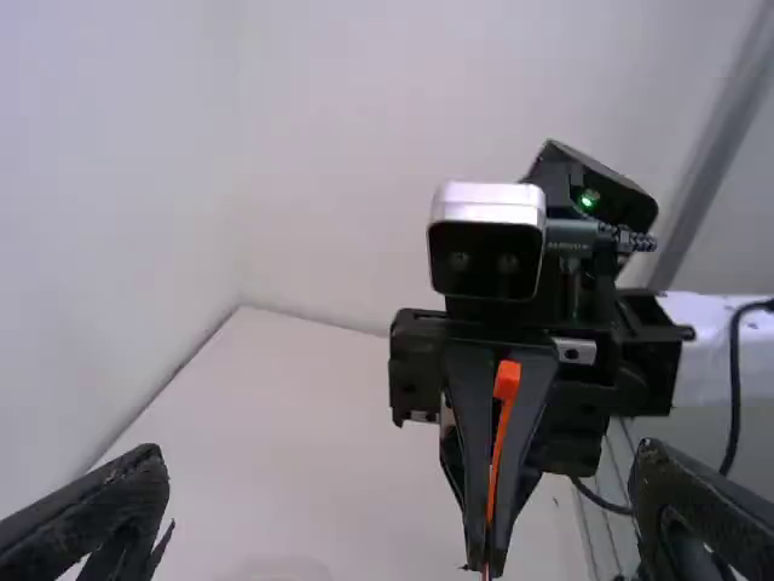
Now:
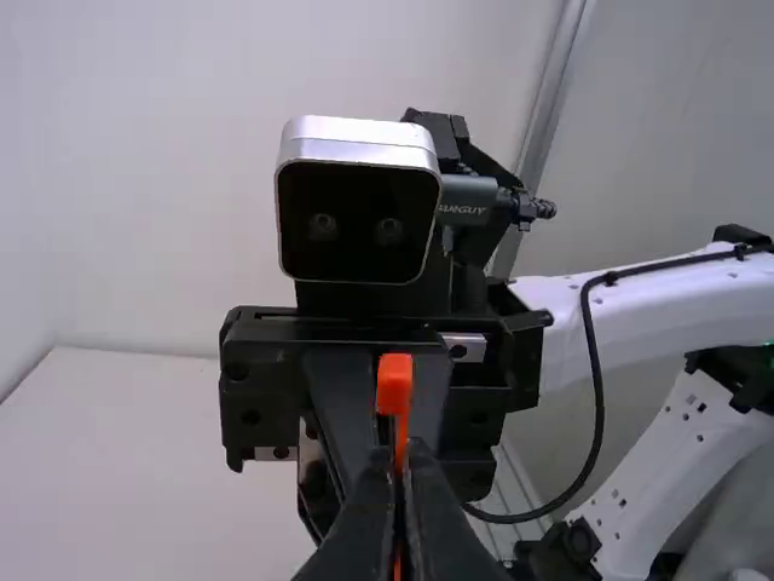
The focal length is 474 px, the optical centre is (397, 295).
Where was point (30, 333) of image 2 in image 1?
[227, 290]
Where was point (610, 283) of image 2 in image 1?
moved
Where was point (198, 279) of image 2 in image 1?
[360, 258]
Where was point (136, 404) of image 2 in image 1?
[299, 362]
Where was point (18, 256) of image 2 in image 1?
[226, 227]
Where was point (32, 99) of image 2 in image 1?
[248, 99]
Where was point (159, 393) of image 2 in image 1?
[318, 355]
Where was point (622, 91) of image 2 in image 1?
out of view
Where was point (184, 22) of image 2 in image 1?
[373, 27]
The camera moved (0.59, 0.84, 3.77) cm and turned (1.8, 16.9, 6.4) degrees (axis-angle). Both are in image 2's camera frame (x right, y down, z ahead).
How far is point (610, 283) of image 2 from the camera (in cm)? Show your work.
In image 1: it moved, so can't triangulate
Depth ≈ 30.5 cm
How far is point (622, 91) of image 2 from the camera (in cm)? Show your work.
In image 1: out of view, so can't triangulate
Depth ≈ 81.1 cm
